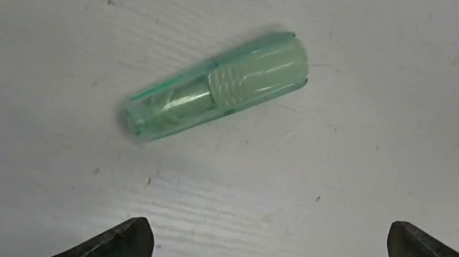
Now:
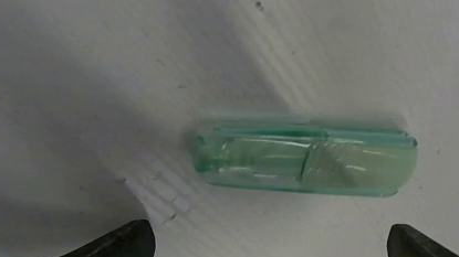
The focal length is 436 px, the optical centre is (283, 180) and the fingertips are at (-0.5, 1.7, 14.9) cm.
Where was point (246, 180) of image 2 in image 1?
[176, 126]
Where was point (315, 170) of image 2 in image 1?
[224, 93]
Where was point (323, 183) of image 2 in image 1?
[238, 100]
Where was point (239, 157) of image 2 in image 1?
[160, 112]
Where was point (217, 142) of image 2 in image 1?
[139, 108]
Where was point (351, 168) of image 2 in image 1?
[253, 79]
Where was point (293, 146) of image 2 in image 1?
[195, 83]
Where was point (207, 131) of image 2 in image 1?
[128, 104]
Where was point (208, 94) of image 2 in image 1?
[115, 80]
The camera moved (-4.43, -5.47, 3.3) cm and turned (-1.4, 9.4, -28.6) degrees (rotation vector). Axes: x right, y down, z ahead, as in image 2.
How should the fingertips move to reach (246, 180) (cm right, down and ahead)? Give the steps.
Same point in image 1: (176, 126)
Lens distortion: small
Without the rotation = (176, 126) rotated by (1.4, -9.4, 28.6) degrees = (143, 47)
Shift in y = 47 - 180 = -133 px
Pixels from centre = 47 - 180 = -133 px
Depth = (focal length * move down - pixels from centre * move ahead) / shift = (436 * (-5.47) - (-133) * 3.3) / (-133) = (-2384.92 - (-438.9)) / (-133) = -1946.02 / (-133) = 14.6 cm
Right of the camera = (x - centre x) * depth / focal length = (246 - 283) * 14.6 / 436 = -1.2 cm
Down from the camera = (y - centre y) * depth / focal length = (180 - 180) * 14.6 / 436 = 0.0 cm
From the fingertips = (right, down, depth) - fingertips = (-1.2, 0.0, 14.6) - (-0.5, 1.7, 14.9) = (-0.7, -1.7, -0.3) cm
Between the fingers? maybe
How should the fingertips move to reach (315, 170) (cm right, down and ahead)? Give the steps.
Same point in image 1: (224, 93)
Lens distortion: small
Without the rotation = (224, 93) rotated by (1.4, -9.4, 28.6) degrees = (205, 44)
Shift in y = 44 - 170 = -126 px
Pixels from centre = 44 - 180 = -136 px
Depth = (focal length * move down - pixels from centre * move ahead) / shift = (436 * (-5.47) - (-136) * 3.3) / (-126) = (-2384.92 - (-448.8)) / (-126) = -1936.12 / (-126) = 15.4 cm
Right of the camera = (x - centre x) * depth / focal length = (315 - 283) * 15.4 / 436 = 1.1 cm
Down from the camera = (y - centre y) * depth / focal length = (170 - 180) * 15.4 / 436 = -0.4 cm
From the fingertips = (right, down, depth) - fingertips = (1.1, -0.4, 15.4) - (-0.5, 1.7, 14.9) = (1.6, -2.1, 0.5) cm
Between the fingers? no
